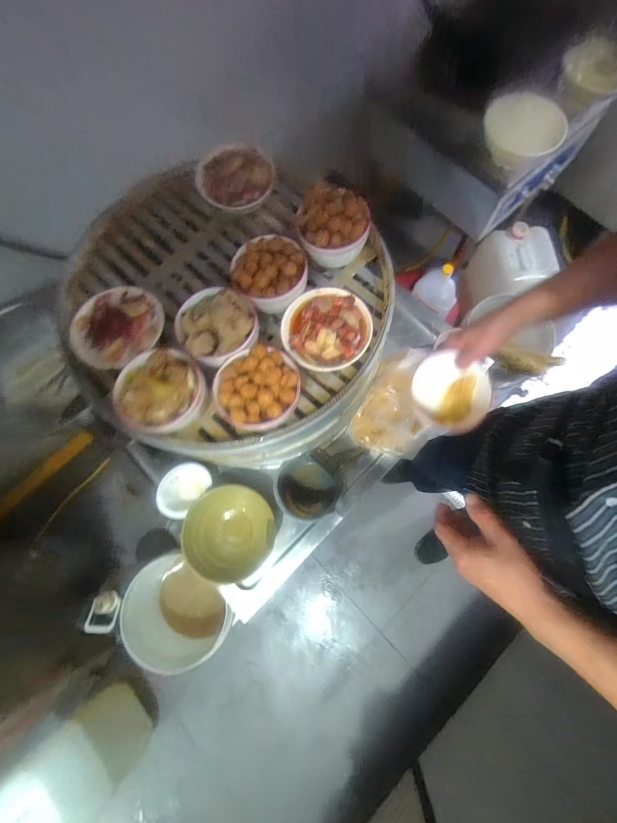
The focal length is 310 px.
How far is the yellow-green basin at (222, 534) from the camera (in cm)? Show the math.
Edge pixels: (228, 484), (228, 584)
Physical span ≈ 23.3 cm
Span in the image = 584 − 484 = 100 px
Distance = focal length × physical span / span in the image = 310 × 23.3 / 100 = 72.2 cm
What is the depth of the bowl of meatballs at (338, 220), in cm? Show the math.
Edge pixels: (328, 181), (328, 270)
Physical span ≈ 16.0 cm
Span in the image = 270 − 181 = 89 px
Distance = focal length × physical span / span in the image = 310 × 16.0 / 89 = 55.7 cm
